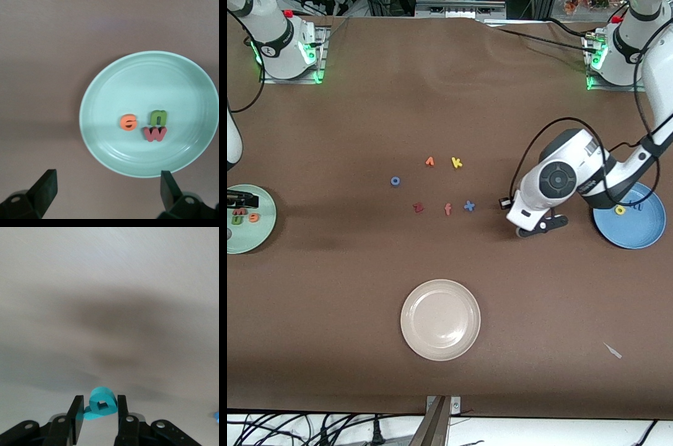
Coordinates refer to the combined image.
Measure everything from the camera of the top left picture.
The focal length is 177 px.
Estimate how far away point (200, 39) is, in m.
0.236
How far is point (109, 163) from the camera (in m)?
0.283
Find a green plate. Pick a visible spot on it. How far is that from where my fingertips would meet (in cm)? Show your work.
Where the fingertips would meet: pixel (110, 174), depth ≈ 16.4 cm
Green plate: pixel (149, 73), depth ≈ 24.4 cm
Ahead = object depth - fingertip depth = 24.4 - 16.4 = 8.0 cm
Right of the fingertips ≈ 4.9 cm
Down from the fingertips ≈ -11.1 cm
Straight-line distance = √(ahead² + right² + down²) = √(8.0² + 4.9² + (-11.1)²) = 14.5 cm
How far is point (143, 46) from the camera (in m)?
0.238
